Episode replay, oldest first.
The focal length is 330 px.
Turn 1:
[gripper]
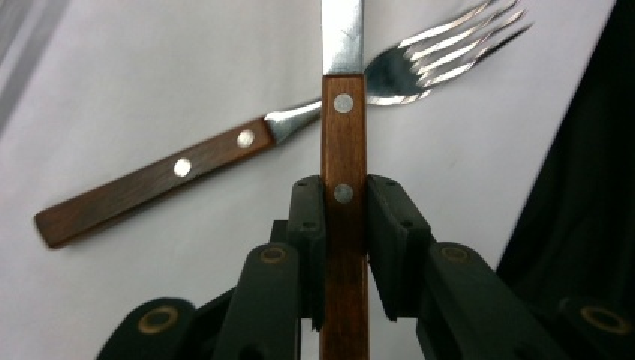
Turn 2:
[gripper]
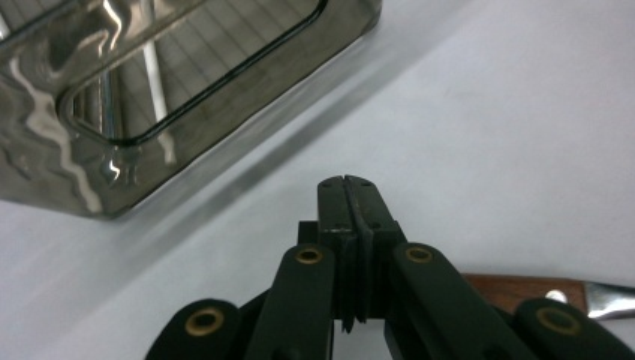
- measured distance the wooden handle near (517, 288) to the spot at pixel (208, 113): 12 centimetres
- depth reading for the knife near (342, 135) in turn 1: 9 centimetres
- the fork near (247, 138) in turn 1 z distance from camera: 13 centimetres
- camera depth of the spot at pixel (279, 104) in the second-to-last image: 14 centimetres
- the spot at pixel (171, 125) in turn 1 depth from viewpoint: 14 centimetres
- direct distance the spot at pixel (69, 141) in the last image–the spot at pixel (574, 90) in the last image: 18 centimetres
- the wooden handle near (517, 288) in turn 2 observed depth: 11 centimetres
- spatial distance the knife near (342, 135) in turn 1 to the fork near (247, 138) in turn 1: 6 centimetres
